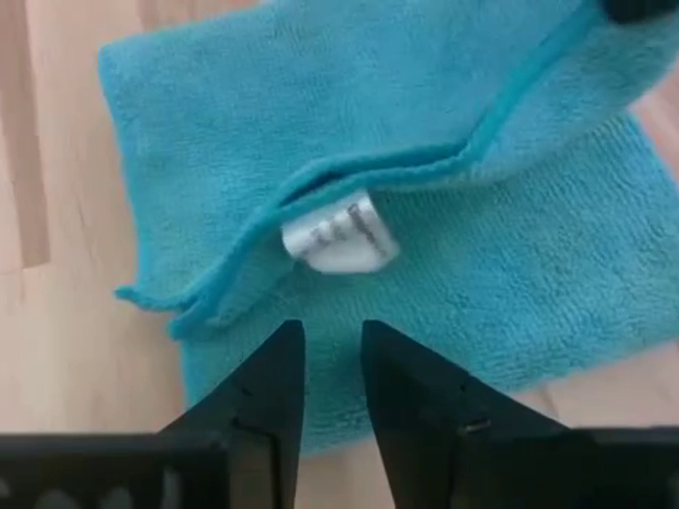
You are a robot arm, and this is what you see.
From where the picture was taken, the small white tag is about 12 cm away.
